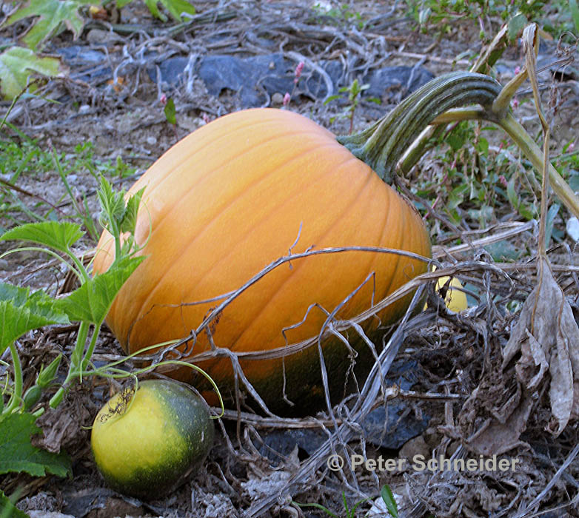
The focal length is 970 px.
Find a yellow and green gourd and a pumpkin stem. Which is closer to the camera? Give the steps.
Yellow and green gourd: at (151, 437), depth ≈ 78.5 cm
Pumpkin stem: at (419, 118), depth ≈ 96.7 cm
Depths: 78.5 < 96.7
Closer to the camera: yellow and green gourd
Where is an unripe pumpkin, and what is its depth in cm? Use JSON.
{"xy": [257, 227], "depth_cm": 88.8}
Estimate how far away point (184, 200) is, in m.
0.912
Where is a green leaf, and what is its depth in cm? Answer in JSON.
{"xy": [98, 292], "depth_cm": 77.2}
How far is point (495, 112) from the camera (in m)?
0.995
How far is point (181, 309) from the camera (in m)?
0.883
